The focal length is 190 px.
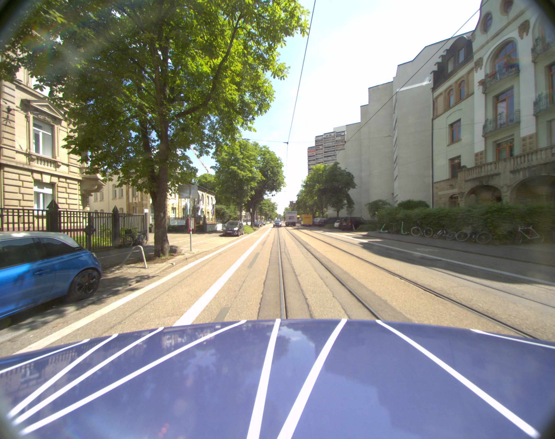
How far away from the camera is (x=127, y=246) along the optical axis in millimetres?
11406

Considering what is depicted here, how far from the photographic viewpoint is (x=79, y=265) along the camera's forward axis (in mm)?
4101

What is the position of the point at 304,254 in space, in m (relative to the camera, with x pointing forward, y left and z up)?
(9.24, -1.24, -1.57)

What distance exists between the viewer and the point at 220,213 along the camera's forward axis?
180ft

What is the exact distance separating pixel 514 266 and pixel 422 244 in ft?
18.6

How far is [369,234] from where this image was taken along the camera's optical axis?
2027 cm

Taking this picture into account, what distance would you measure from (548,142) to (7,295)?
2360cm

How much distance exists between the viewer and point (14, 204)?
10.8 meters

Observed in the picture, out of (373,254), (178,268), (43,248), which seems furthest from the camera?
(373,254)

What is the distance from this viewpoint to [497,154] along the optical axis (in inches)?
598

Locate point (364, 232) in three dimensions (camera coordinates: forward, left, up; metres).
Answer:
(23.60, -10.44, -1.31)

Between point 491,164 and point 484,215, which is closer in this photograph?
point 484,215

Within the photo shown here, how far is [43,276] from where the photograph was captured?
344 centimetres

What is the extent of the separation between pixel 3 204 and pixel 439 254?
72.9 ft

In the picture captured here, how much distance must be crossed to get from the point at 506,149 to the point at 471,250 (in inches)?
437

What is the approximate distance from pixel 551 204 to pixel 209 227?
1140 inches

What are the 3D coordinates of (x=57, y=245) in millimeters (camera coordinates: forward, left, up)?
(3883, 4401, -464)

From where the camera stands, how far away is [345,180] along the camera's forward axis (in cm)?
3302

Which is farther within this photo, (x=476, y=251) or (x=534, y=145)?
(x=534, y=145)

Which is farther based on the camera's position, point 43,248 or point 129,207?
point 129,207

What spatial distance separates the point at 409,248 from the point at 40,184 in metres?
22.6

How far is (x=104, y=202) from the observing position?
29859 millimetres

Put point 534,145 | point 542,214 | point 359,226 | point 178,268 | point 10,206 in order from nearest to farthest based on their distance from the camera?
point 178,268 → point 542,214 → point 10,206 → point 534,145 → point 359,226
